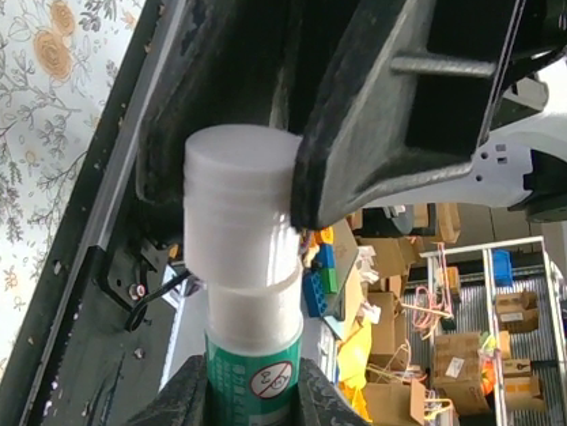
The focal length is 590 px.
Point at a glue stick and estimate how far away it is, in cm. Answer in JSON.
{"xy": [242, 256], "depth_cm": 9.6}
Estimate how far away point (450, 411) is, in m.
3.688
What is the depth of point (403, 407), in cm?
326.8
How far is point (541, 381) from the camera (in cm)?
371.5
